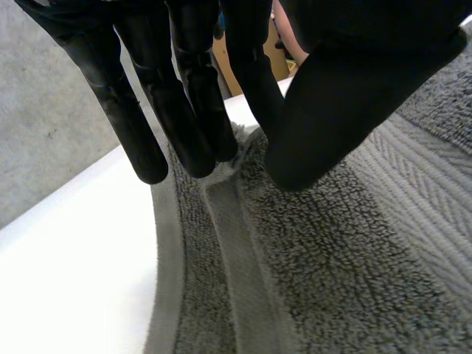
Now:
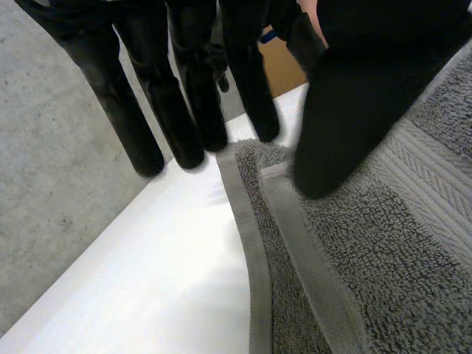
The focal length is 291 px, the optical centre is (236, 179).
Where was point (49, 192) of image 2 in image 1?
out of view
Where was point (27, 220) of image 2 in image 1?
out of view
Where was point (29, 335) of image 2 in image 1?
out of view
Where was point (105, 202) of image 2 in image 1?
[26, 183]
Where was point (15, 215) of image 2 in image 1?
out of view
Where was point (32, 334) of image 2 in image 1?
out of view
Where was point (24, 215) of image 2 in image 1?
out of view
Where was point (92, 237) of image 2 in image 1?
[2, 223]
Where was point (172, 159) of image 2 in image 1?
[117, 146]
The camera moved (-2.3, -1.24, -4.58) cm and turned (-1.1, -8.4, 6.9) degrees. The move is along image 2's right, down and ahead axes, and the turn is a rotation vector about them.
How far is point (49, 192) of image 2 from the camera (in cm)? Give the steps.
Match in image 1: out of view, so can't triangulate
Depth by eye ~ 62.3 cm
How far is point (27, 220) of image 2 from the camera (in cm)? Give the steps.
Match in image 1: out of view, so can't triangulate
Depth by eye ~ 58.4 cm
